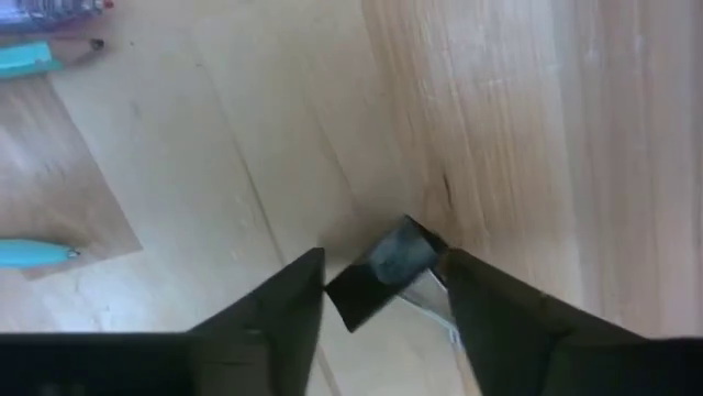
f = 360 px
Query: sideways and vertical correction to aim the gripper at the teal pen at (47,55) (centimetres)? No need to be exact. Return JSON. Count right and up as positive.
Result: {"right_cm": -9, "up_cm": 6}
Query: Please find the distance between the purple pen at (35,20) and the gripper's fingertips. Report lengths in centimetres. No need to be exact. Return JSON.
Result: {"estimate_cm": 12}
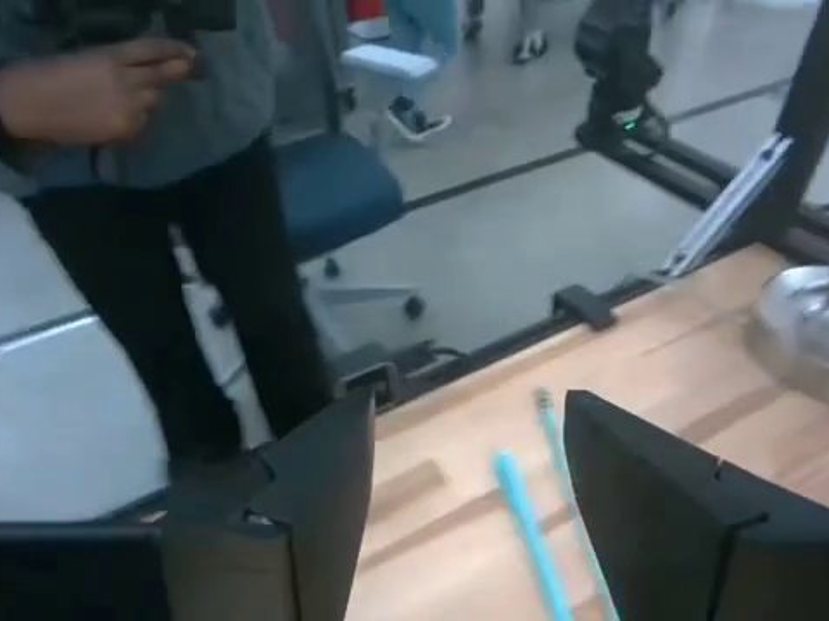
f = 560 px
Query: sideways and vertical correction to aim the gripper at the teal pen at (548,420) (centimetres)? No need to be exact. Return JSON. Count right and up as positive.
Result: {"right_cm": 9, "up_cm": -17}
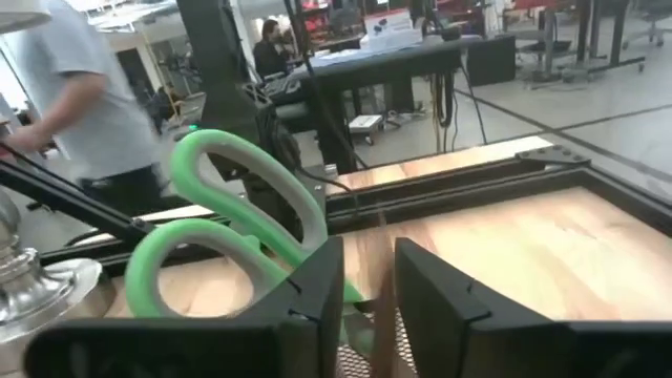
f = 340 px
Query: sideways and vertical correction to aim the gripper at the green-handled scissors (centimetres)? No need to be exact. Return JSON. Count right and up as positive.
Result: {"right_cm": -6, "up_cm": 0}
